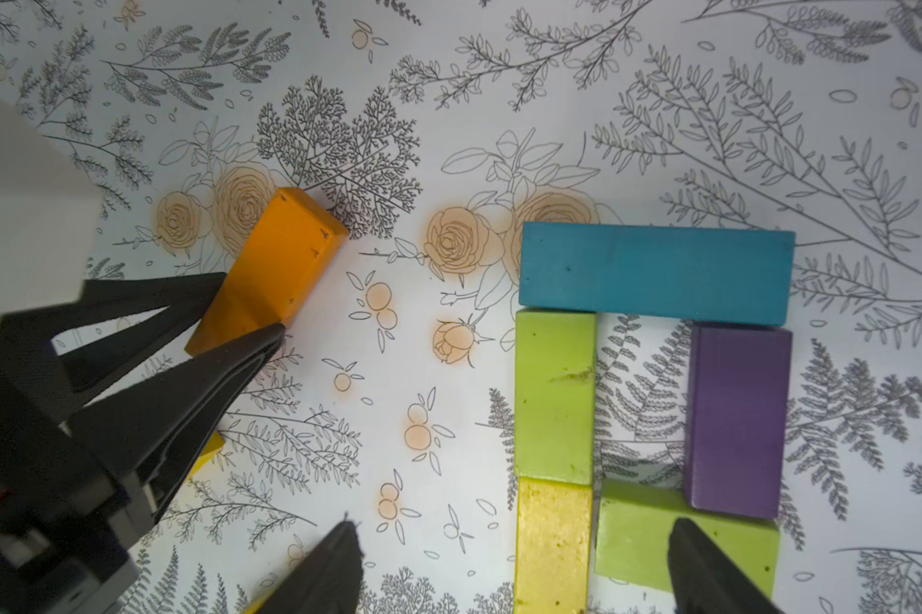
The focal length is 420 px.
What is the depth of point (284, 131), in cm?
19.0
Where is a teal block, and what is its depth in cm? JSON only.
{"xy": [655, 271], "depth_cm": 14.3}
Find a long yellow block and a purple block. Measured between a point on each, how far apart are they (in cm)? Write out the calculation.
Long yellow block: pixel (551, 574), depth ~ 16.1 cm
Purple block: pixel (738, 421), depth ~ 14.1 cm
Offset across the image ~ 8.6 cm
Depth offset = 16.1 - 14.1 = 2.0 cm
Distance = sqrt(offset across the image**2 + depth offset**2) = sqrt(8.6**2 + 2.0**2) = 8.8 cm
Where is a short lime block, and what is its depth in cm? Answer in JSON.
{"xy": [637, 535], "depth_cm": 15.1}
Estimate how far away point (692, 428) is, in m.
0.146
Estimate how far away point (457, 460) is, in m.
0.182
